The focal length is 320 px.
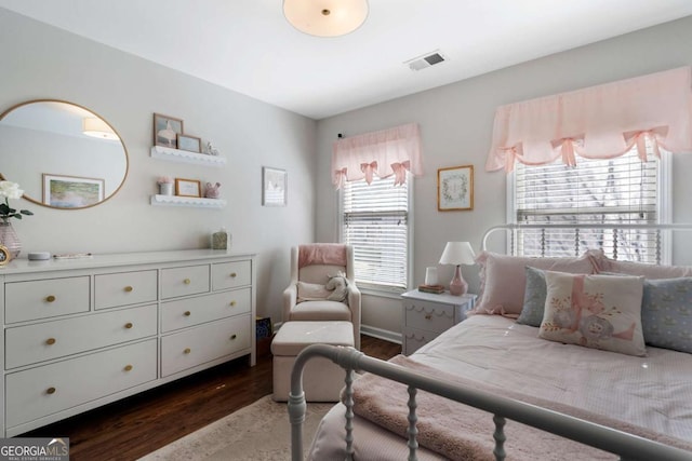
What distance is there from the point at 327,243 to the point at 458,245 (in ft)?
5.11

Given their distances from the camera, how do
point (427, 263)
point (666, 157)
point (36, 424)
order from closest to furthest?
point (36, 424)
point (666, 157)
point (427, 263)

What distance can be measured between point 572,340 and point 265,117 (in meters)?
3.24

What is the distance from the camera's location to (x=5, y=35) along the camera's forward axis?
78.4 inches

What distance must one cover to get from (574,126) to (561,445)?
2.25 metres

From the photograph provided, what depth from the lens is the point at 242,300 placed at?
275cm

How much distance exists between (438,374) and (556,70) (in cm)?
251

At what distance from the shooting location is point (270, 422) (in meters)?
2.00

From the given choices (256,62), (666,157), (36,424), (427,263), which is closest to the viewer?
(36,424)

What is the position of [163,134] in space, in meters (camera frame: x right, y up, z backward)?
(-1.50, 0.79, -2.67)

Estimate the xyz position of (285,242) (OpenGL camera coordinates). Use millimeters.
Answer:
(-679, -135, -3674)

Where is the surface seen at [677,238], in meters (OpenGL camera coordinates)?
(2.11, -0.05, -2.07)

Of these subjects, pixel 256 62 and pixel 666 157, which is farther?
pixel 256 62

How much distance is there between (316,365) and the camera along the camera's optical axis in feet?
7.15

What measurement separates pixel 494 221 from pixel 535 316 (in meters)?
1.06

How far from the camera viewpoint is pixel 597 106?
224 centimetres

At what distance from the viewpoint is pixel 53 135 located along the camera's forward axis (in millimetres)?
2182

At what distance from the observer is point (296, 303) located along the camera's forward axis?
2949 mm

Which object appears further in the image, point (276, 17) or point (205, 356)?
point (205, 356)

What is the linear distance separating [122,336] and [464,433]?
2.12 metres

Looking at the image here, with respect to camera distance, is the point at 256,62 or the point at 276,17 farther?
the point at 256,62

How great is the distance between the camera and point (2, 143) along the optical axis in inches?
79.0

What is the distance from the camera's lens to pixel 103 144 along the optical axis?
2.39 meters
